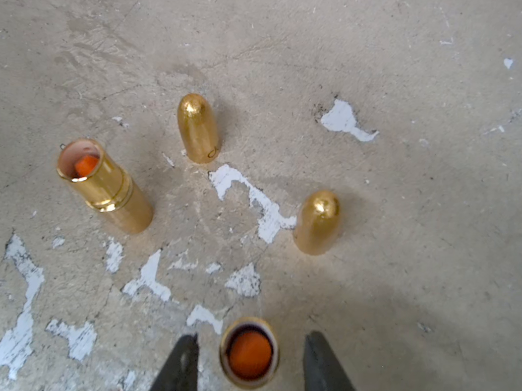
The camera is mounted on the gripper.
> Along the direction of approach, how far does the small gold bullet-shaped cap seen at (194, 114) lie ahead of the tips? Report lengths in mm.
About 83 mm.
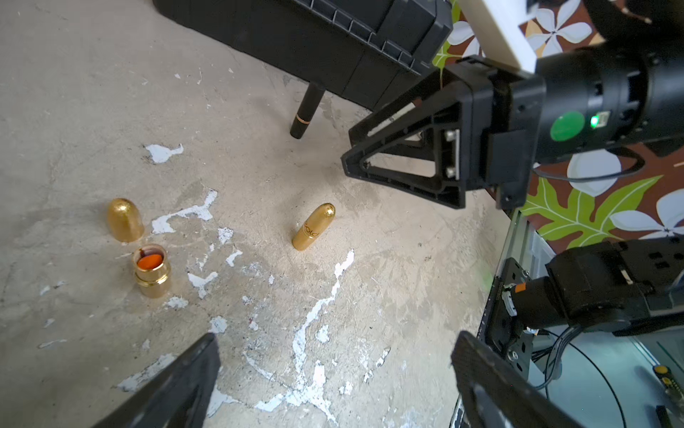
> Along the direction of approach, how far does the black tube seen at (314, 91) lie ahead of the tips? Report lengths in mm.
About 251 mm.
